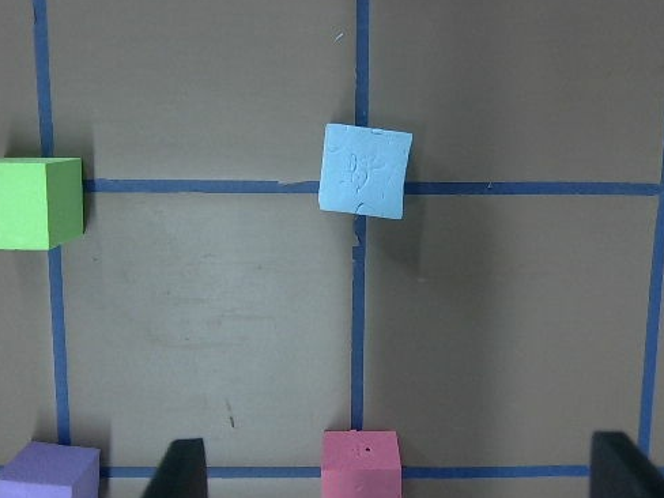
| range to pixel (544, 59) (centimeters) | 47 |
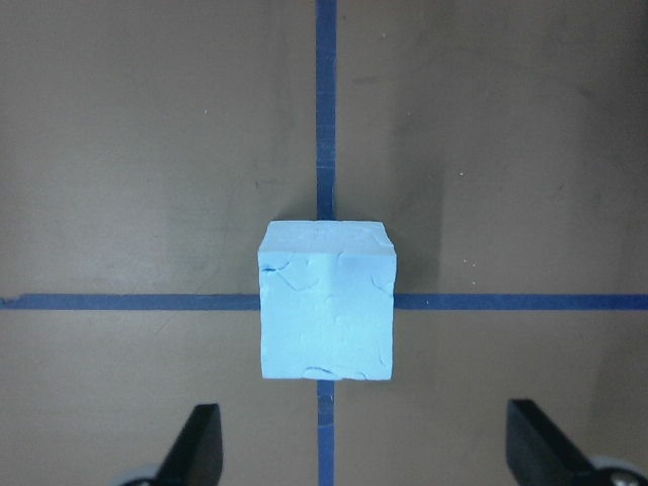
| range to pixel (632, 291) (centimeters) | 27 |
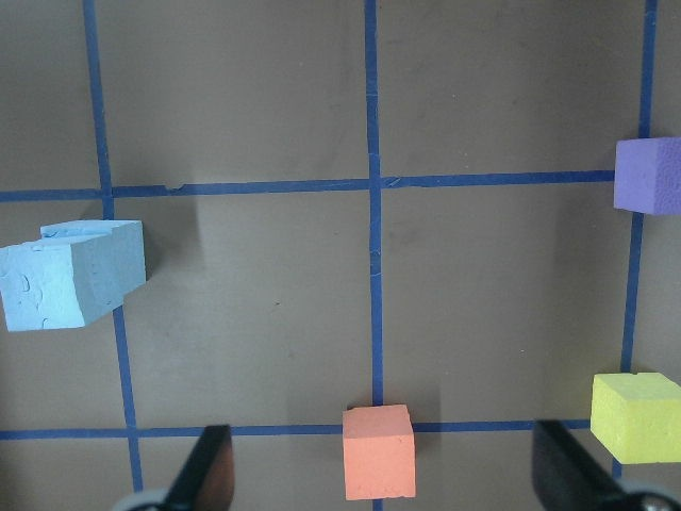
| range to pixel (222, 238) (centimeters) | 46 |
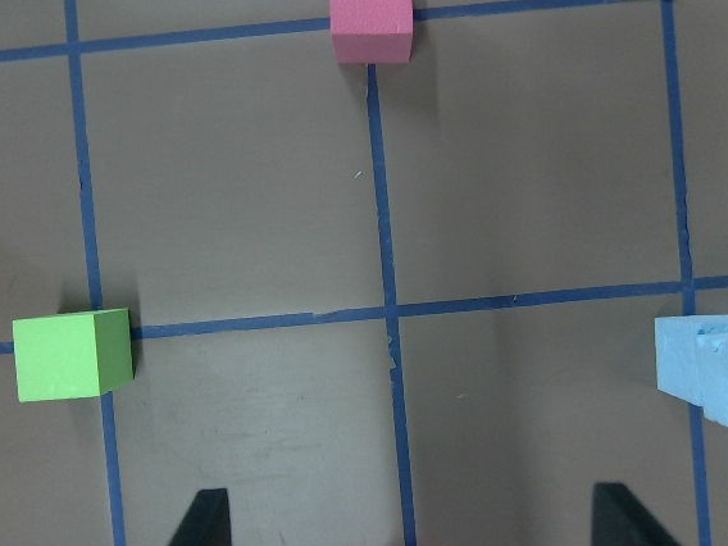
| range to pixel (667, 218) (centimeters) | 48 |
